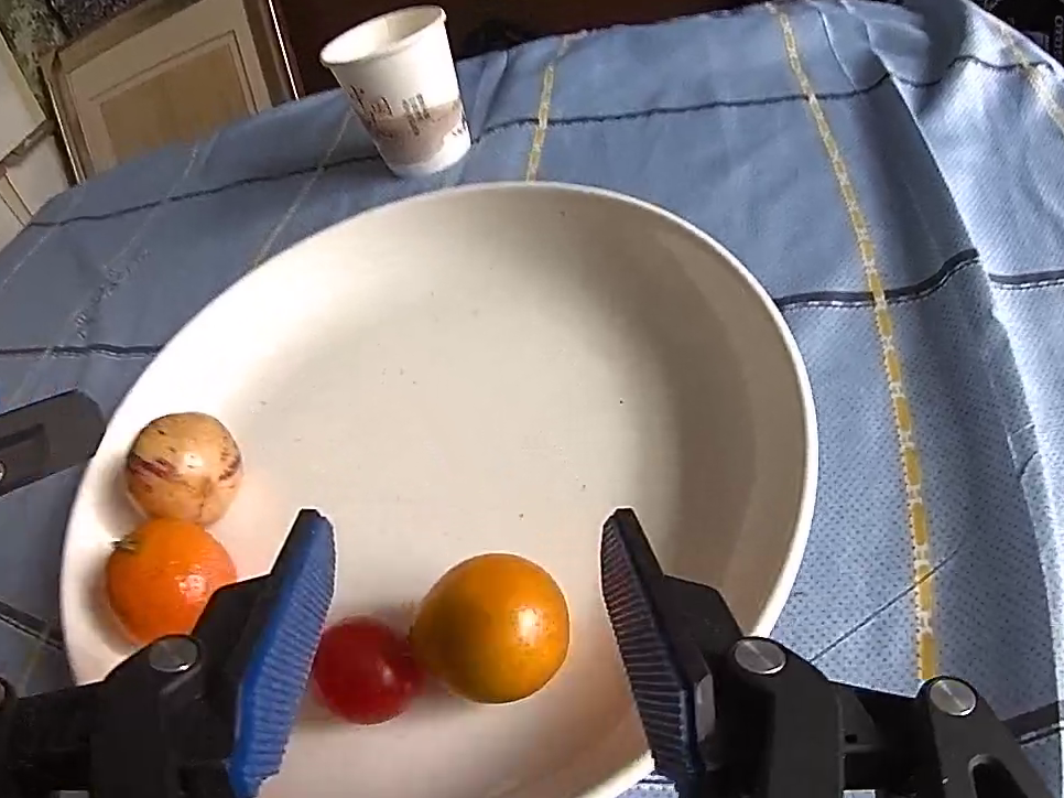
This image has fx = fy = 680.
shallower of the mandarin and the round orange fruit at (489,628):
The round orange fruit
distance from the round orange fruit at (489,628) to the white plate at (522,321):
6 in
the small red tomato at (367,667) to the tablecloth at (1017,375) straight line:
8 in
farther item, the tablecloth vs the paper cup:
The paper cup
